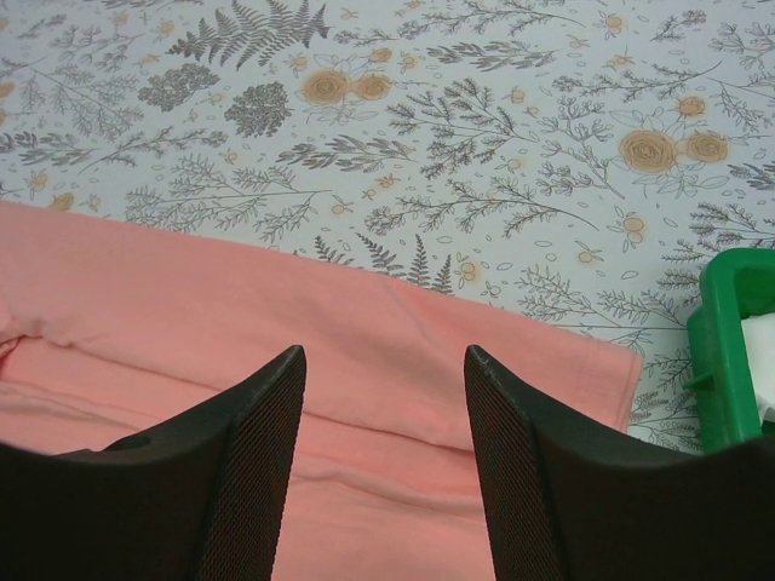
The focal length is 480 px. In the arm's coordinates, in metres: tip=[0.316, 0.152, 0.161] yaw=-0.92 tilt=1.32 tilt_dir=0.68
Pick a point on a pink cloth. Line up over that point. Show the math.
Pink cloth: at (130, 321)
Where the gripper would land: (415, 432)
Offset right in the image: about -0.194 m
Offset up in the image: about 0.076 m
Image right, in the arm's axes = (cos(yaw), sin(yaw)) = (cos(-0.92), sin(-0.92)) = (0.606, -0.796)
Image up, in the arm's axes = (-sin(yaw), cos(yaw)) = (0.796, 0.606)
Move = offset right * image right + offset up * image up = -0.194 * (0.606, -0.796) + 0.076 * (0.796, 0.606) = (-0.057, 0.200) m
Target = tip + move = (0.316, 0.152) + (-0.057, 0.200) = (0.259, 0.352) m
Distance to move = sqrt((-0.057)^2 + 0.200^2) = 0.208 m
Already lined up (within 0.02 m)? 0.208 >= 0.02, so no
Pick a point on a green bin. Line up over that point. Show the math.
Green bin: at (739, 279)
Where the gripper would land: (415, 432)
Offset right in the image: about 0.172 m
Offset up in the image: about 0.066 m
Image right, in the arm's axes = (cos(yaw), sin(yaw)) = (cos(-0.92), sin(-0.92)) = (0.606, -0.796)
Image up, in the arm's axes = (-sin(yaw), cos(yaw)) = (0.796, 0.606)
Move = offset right * image right + offset up * image up = 0.172 * (0.606, -0.796) + 0.066 * (0.796, 0.606) = (0.157, -0.097) m
Target = tip + move = (0.316, 0.152) + (0.157, -0.097) = (0.473, 0.055) m
Distance to move = sqrt(0.157^2 + (-0.097)^2) = 0.185 m
Already lined up (within 0.02 m)? 0.185 >= 0.02, so no
